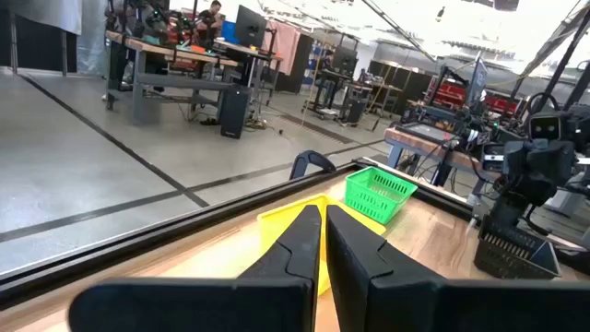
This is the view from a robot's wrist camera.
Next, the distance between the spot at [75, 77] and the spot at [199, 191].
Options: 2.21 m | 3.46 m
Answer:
3.46 m
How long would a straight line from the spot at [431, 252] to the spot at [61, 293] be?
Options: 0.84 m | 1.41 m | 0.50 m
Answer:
0.50 m
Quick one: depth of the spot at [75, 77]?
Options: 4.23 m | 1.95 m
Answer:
4.23 m
